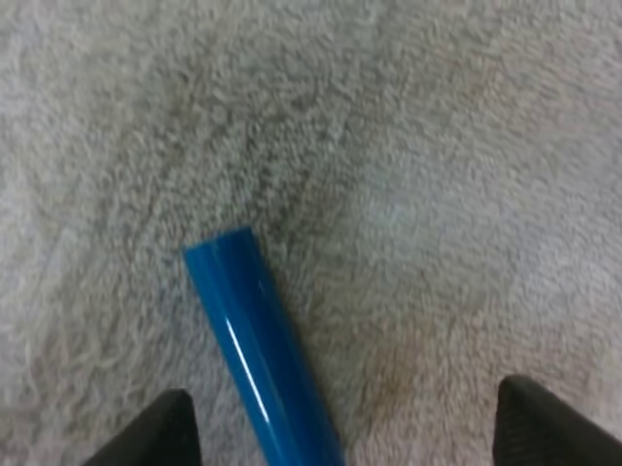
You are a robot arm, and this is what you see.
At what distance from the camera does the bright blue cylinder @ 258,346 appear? around 14.0 cm
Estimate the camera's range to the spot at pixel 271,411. around 13.9 cm
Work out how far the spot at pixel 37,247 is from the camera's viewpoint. around 14.7 cm
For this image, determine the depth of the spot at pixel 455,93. around 15.8 cm
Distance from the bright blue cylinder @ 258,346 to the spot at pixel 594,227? around 9.6 cm
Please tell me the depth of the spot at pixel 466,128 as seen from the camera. around 15.8 cm
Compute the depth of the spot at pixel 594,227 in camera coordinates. around 16.1 cm
